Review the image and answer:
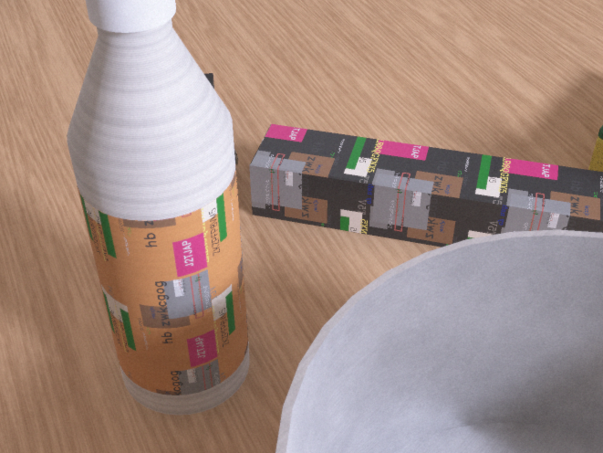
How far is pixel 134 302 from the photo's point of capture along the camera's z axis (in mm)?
341

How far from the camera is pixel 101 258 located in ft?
1.100

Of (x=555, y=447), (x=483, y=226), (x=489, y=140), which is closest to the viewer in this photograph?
(x=555, y=447)

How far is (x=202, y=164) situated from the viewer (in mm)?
304

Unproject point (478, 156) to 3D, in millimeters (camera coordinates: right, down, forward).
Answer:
(100, -39, 475)

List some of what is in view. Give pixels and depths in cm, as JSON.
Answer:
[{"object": "box", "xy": [422, 189], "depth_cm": 45.3}, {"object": "bottle", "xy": [160, 199], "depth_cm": 30.4}]

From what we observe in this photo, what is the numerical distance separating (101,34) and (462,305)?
16.7 cm

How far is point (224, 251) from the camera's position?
1.113 ft

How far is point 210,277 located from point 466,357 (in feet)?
0.364

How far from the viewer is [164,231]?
12.35 inches

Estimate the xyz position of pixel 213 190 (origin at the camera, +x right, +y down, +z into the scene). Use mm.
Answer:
(-33, -14, 315)

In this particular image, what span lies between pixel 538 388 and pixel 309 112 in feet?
0.917

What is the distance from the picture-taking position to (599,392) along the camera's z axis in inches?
14.03

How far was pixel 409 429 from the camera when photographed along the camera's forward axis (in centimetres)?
36.4

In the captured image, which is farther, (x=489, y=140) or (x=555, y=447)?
(x=489, y=140)

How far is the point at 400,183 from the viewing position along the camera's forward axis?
45.7 centimetres

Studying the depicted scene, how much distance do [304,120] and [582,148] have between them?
0.183 metres
